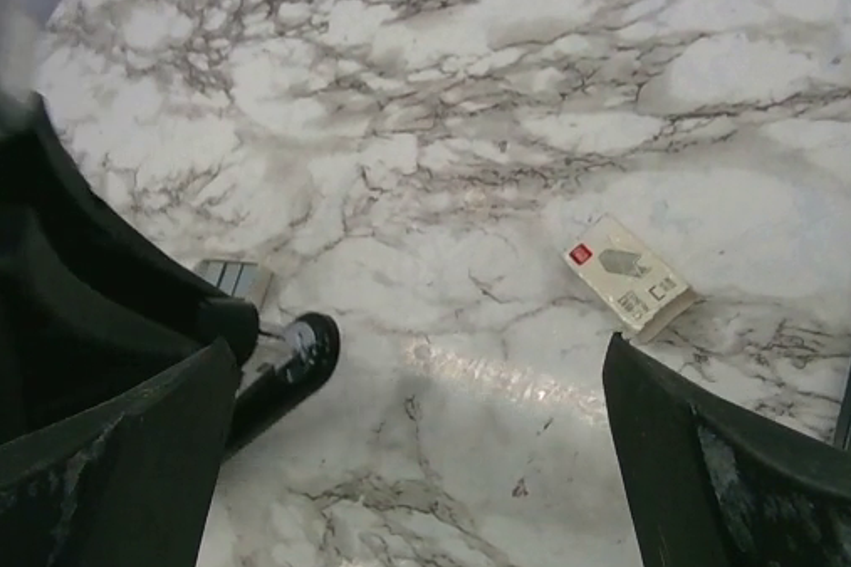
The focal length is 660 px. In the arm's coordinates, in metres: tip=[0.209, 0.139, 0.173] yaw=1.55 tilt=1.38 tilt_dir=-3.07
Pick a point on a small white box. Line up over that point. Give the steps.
Small white box: at (638, 286)
Going straight down, the gripper lands at: (596, 478)
Offset right in the picture ≈ 0.031 m
Offset up in the picture ≈ 0.075 m
Picture right, in the arm's axes = (cos(yaw), sin(yaw)) = (cos(1.55), sin(1.55)) = (0.021, 1.000)
Picture up, in the arm's axes = (-sin(yaw), cos(yaw)) = (-1.000, 0.021)
Move = offset right × picture right + offset up × picture up = 0.031 × (0.021, 1.000) + 0.075 × (-1.000, 0.021) = (-0.074, 0.033) m
Goal = tip + move = (0.209, 0.139) + (-0.074, 0.033) = (0.135, 0.172) m
Length of the move = √((-0.074)² + 0.033²) = 0.081 m
Already lined up (within 0.02 m)? 0.081 ≥ 0.02, so no
